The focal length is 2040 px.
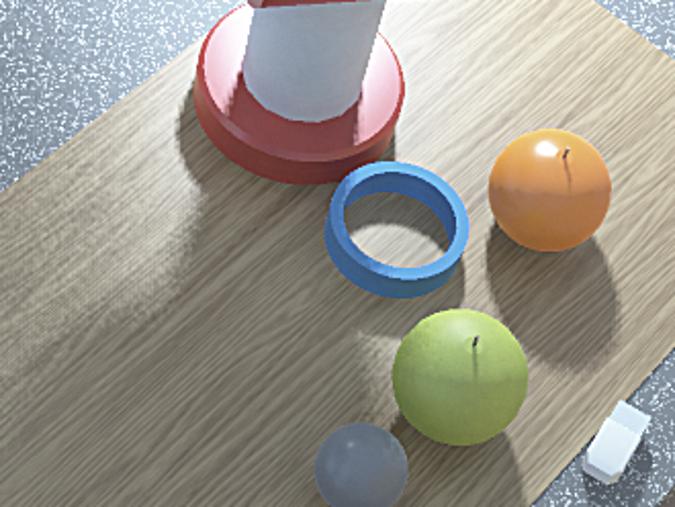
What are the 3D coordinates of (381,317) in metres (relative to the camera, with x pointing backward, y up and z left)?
(-1.319, -0.042, -0.028)

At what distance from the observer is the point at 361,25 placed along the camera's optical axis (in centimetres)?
128.0

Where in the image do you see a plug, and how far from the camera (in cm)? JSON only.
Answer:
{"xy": [614, 444], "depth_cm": 127.6}

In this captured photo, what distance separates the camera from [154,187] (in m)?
1.35

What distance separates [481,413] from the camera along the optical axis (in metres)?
1.22

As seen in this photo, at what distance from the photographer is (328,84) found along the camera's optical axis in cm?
132.1

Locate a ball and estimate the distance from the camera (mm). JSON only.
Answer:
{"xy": [361, 469], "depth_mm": 1196}

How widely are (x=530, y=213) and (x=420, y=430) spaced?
16.9 centimetres

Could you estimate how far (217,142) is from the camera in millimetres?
1362

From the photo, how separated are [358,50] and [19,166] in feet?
0.78

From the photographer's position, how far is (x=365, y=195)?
137.0 cm

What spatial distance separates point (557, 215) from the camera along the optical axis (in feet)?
4.31

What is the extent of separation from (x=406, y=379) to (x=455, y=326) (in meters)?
0.04

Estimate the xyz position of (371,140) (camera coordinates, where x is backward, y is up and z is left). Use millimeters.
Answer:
(-1355, 75, -22)

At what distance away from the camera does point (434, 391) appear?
122.1 cm
